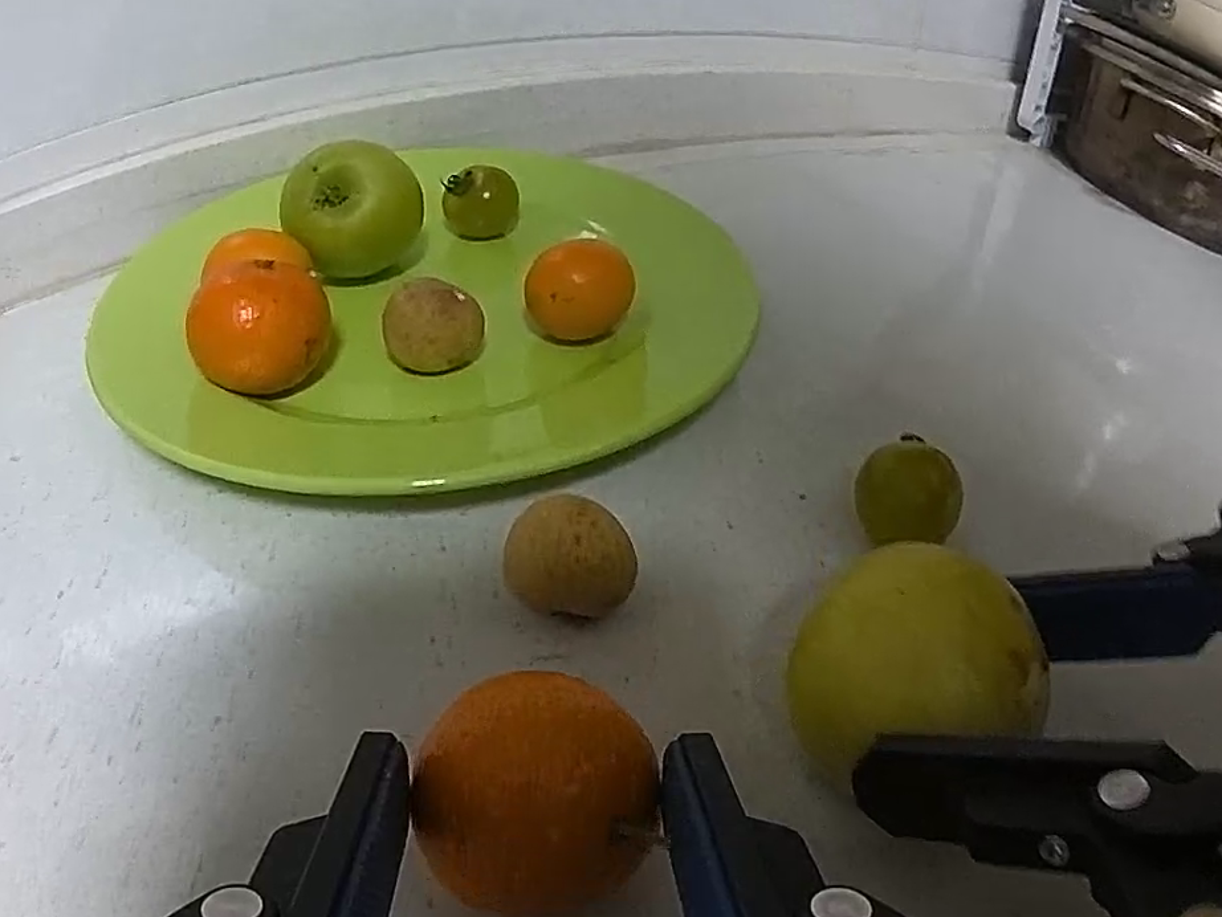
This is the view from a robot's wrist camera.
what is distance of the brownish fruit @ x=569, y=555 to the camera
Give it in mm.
~166 mm.
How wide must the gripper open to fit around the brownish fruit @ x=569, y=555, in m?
~0.028 m.
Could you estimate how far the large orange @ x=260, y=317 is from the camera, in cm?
~20.5 cm.
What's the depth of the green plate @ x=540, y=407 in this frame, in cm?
~21.2 cm.
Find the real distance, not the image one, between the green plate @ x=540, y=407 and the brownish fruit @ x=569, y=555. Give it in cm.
~6.0 cm.
